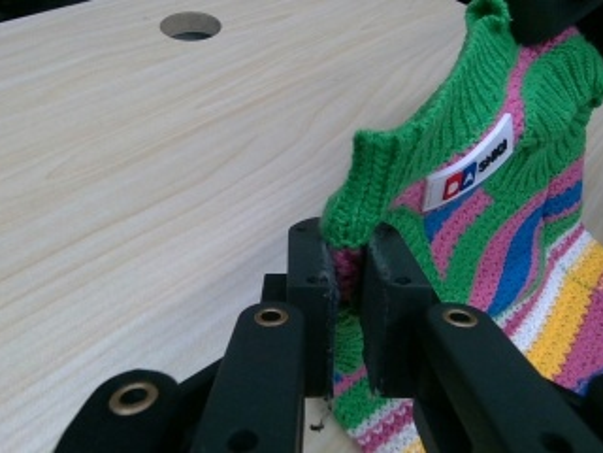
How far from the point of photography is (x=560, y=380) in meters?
0.170

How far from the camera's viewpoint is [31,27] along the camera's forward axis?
31.6 cm

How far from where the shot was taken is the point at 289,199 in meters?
0.228

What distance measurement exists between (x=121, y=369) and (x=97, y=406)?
0.122 meters

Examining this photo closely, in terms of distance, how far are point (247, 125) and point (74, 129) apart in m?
0.105

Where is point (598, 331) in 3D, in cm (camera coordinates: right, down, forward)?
(13.6, 4.8, 18.5)

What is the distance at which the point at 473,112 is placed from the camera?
0.131 m

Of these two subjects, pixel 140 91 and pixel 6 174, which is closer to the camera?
pixel 6 174

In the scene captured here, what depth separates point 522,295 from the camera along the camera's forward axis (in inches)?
7.39

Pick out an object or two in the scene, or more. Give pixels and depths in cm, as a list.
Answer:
- white label (470,172): 12.3 cm

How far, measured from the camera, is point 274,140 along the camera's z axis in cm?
25.6

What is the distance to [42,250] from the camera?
0.195 meters

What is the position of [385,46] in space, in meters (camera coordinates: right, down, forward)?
(0.070, -0.150, 0.339)

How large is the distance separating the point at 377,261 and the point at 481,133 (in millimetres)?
71

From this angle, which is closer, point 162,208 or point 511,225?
point 511,225

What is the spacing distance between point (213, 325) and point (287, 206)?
77 mm

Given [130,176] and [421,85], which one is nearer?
[130,176]

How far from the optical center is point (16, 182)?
22.0cm
